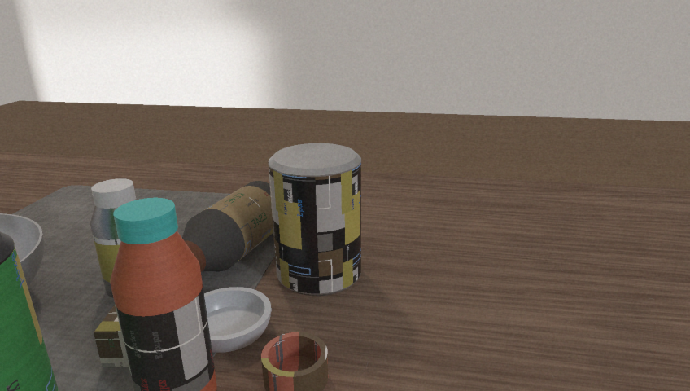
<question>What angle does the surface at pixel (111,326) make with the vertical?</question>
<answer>About 90 deg.</answer>
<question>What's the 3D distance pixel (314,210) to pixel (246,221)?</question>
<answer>About 9.2 cm.</answer>
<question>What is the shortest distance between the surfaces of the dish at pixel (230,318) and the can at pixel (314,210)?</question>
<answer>About 2.9 cm.</answer>
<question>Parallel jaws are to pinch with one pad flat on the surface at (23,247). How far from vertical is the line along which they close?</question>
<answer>About 57 deg.</answer>
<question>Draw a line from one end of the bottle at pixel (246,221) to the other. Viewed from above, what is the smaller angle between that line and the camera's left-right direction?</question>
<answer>About 67 deg.</answer>
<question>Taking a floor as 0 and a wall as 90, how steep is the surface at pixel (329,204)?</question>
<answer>About 90 deg.</answer>
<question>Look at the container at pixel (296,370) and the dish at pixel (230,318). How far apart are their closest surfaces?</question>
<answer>About 2.2 cm.</answer>
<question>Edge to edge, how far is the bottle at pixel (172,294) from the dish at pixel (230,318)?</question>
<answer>About 1.1 cm.</answer>
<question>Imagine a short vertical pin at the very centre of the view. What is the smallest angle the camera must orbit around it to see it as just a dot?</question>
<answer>About 68 deg.</answer>
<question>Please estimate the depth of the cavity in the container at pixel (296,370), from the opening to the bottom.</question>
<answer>About 1.6 cm.</answer>
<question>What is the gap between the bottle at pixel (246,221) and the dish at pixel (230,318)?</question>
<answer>About 2.1 cm.</answer>
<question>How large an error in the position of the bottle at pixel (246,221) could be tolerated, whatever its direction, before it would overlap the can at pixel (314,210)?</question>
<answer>About 2.5 cm.</answer>
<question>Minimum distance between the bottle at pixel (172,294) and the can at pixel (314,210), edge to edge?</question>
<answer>About 10.1 cm.</answer>
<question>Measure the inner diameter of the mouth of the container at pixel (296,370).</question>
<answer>About 3.3 cm.</answer>
